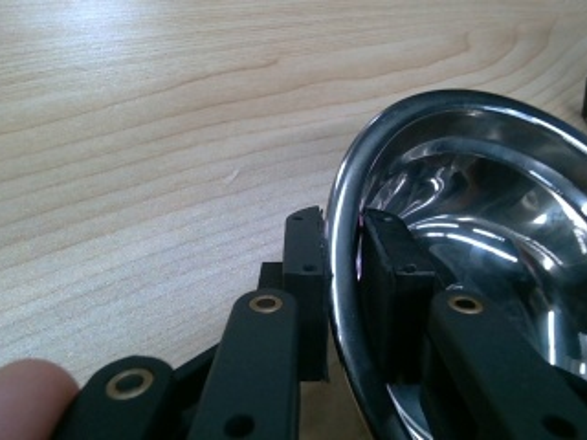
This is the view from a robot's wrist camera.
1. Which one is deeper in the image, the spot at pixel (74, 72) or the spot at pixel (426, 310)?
It's the spot at pixel (74, 72).
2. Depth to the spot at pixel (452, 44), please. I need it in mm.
It's about 227 mm away.
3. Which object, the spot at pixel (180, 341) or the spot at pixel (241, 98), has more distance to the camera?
The farther one is the spot at pixel (241, 98).
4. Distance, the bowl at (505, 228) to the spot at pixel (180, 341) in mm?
That's roughly 129 mm.
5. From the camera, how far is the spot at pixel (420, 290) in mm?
About 74 mm from the camera.
